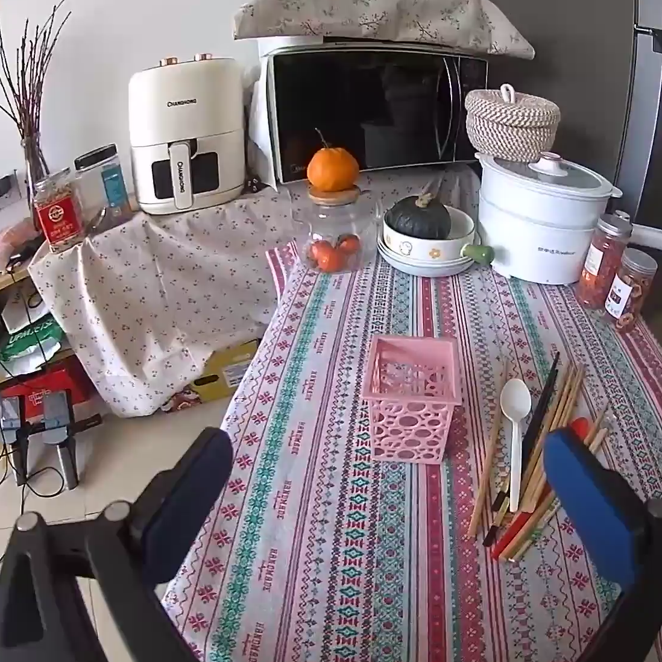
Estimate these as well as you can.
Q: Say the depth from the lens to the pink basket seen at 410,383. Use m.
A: 0.362 m
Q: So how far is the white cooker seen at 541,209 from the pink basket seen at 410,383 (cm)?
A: 32.8 cm
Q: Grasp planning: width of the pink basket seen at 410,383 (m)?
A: 0.074 m
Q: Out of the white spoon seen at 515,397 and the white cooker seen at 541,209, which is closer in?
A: the white spoon
